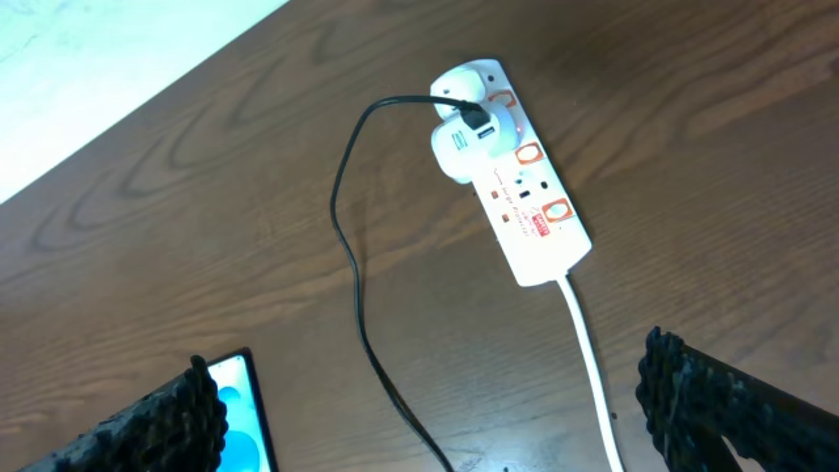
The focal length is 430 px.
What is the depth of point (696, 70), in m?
0.34
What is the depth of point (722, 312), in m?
0.31
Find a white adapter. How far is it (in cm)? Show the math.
Location: (490, 155)
Edges: (517, 280), (590, 242)
Span in pixels = √((590 − 517)² + (280 − 242)²) = 82 px
Physical span ≈ 6.4 cm
Depth = focal length × physical span ÷ span in pixels = 430 × 6.4 ÷ 82 = 33.6 cm
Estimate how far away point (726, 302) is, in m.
0.31
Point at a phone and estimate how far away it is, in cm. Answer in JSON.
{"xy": [249, 451], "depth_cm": 43.7}
